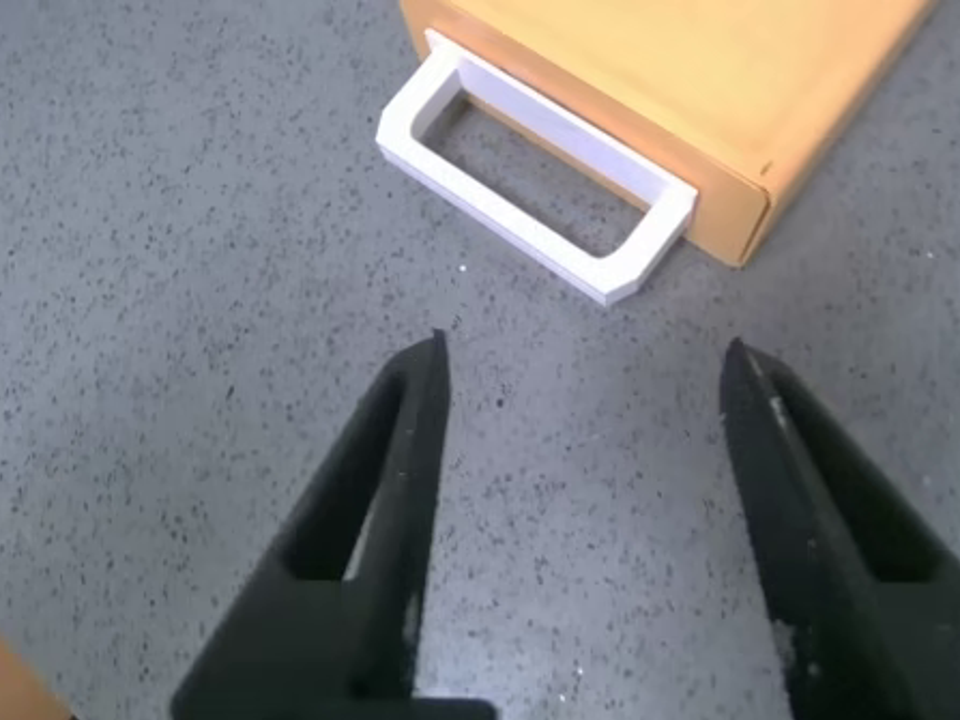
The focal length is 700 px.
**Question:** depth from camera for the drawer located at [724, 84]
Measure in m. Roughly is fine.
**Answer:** 0.28 metres.

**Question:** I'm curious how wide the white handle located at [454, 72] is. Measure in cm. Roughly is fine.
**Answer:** 6 centimetres.

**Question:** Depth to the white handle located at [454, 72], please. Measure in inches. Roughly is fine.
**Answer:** 13 inches.

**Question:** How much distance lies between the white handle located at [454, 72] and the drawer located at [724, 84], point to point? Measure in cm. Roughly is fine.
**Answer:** 13 centimetres.

